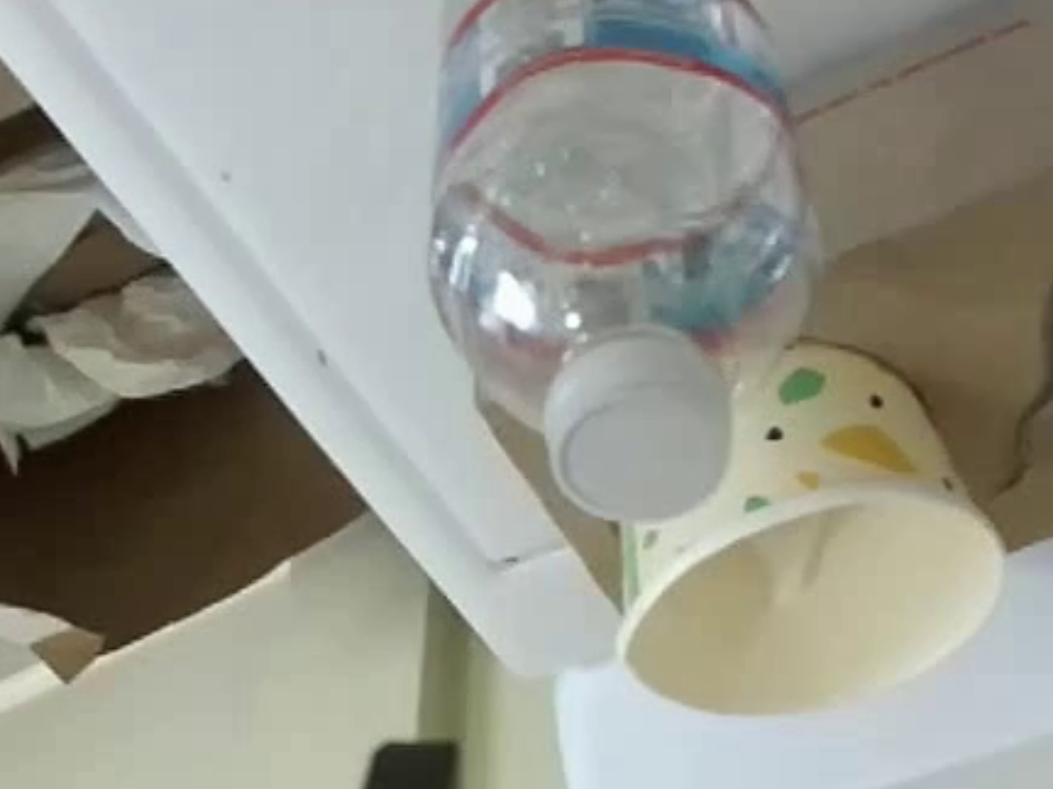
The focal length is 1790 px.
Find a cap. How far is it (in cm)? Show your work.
Position in the image: (633, 411)
Endpoints: (636, 330), (636, 521)
Apparent span = 521 - 330 = 191 px
Physical span ~ 2.7 cm
Distance = focal length * physical span / apparent span = 1790 * 2.7 / 191 = 25.3 cm
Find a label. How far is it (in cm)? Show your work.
Position in the image: (612, 1)
Endpoints: (442, 60), (758, 21)
Apparent span = sqrt((758 - 442)**2 + (60 - 21)**2) = 318 px
Physical span ~ 5.0 cm
Distance = focal length * physical span / apparent span = 1790 * 5.0 / 318 = 28.1 cm
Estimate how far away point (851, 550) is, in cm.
43.9
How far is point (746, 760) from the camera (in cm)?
56.5
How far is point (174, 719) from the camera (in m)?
1.146
